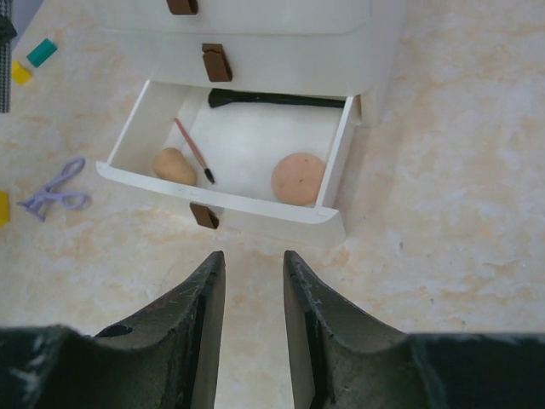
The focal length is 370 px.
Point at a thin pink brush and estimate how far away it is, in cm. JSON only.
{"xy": [187, 138], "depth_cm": 45.8}
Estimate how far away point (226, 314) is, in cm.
37.6
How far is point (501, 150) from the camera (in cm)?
35.6
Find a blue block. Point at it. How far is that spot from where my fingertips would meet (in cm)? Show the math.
Where the fingertips would meet: at (254, 257), depth: about 14.9 cm
Blue block: at (47, 47), depth: about 62.6 cm
Ahead = object depth - fingertip depth = 62.6 - 14.9 = 47.7 cm
Right of the fingertips: about -36.9 cm
Down from the fingertips: about -29.5 cm
Distance = sqrt(ahead^2 + right^2 + down^2) = sqrt(47.7^2 + (-36.9)^2 + (-29.5)^2) = 67.1 cm
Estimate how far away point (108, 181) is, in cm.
48.9
